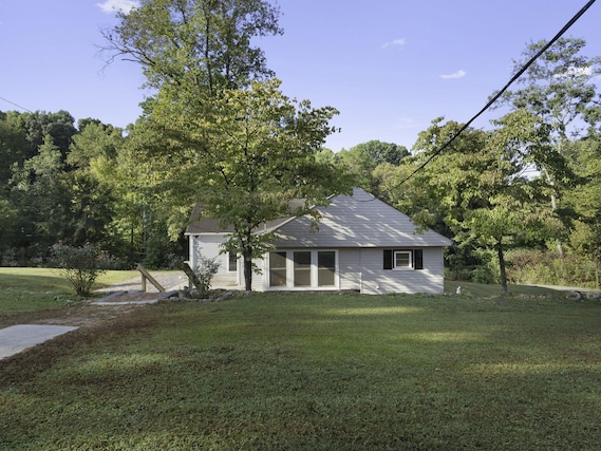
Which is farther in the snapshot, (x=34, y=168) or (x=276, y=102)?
(x=34, y=168)

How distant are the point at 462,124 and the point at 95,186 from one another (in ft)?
92.0

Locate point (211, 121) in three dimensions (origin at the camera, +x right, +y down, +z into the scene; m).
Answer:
(-2.85, -3.33, 13.35)

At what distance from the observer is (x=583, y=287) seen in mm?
20643

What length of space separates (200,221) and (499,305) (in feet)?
48.4

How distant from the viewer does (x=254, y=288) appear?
57.1 feet

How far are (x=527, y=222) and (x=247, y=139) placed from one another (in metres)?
8.77

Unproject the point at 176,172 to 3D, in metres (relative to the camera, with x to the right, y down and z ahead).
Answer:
(-4.21, -1.80, 14.17)

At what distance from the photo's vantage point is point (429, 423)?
3.37 metres

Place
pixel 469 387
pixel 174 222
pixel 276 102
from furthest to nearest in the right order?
1. pixel 174 222
2. pixel 276 102
3. pixel 469 387

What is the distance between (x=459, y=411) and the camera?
11.8 feet

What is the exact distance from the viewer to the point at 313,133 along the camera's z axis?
13940mm

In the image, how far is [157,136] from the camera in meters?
14.0

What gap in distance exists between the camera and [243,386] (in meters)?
4.30

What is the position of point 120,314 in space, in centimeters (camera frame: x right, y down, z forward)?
(-412, 204, 958)

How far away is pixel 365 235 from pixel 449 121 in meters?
5.99

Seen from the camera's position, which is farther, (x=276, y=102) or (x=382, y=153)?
(x=382, y=153)

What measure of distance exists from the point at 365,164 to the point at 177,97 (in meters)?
31.9

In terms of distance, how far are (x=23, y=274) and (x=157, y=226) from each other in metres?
13.3

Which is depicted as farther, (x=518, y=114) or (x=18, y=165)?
(x=18, y=165)

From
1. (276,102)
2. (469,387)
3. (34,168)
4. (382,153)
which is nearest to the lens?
(469,387)

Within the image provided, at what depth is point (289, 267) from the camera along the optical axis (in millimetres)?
17055

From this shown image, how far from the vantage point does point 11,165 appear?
42232 millimetres
